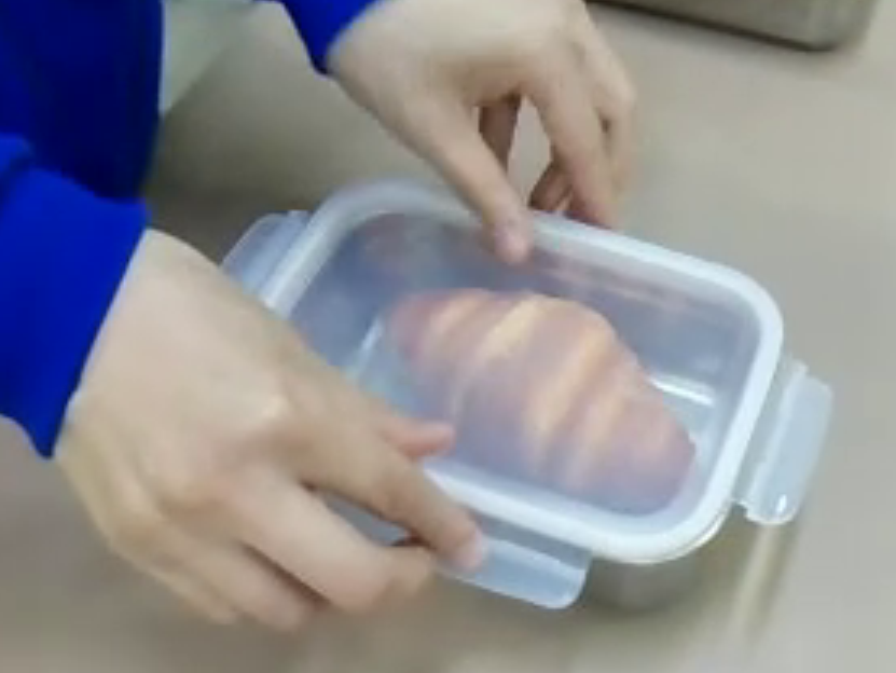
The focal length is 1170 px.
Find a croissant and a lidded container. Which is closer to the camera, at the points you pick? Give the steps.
Croissant: pixel (538, 380), depth ≈ 43.4 cm
Lidded container: pixel (651, 548), depth ≈ 38.4 cm
Compare the depths: 38.4 < 43.4
Closer to the camera: lidded container
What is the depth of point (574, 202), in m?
0.47
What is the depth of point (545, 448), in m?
0.43
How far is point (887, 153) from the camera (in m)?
0.58
